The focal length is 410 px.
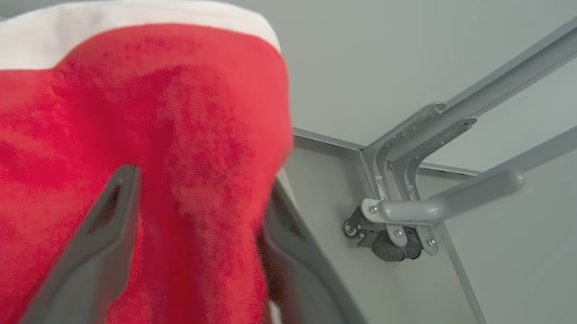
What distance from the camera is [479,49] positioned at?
701mm

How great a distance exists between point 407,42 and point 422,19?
4.1cm

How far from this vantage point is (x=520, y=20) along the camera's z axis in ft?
2.140

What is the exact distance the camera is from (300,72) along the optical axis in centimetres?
64.2

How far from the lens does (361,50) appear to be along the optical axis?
636 mm

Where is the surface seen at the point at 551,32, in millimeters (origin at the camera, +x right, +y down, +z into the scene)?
(374, -189, 669)

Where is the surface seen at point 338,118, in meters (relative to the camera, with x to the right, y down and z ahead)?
(0.086, -0.080, 0.780)

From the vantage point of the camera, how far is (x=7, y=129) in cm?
12.8

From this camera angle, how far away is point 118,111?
13.0 cm

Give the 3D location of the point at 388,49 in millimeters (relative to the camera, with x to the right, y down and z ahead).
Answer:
(144, -169, 649)

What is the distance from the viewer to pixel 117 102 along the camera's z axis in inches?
5.14

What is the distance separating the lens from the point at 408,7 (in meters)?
0.585

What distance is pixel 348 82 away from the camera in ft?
2.282
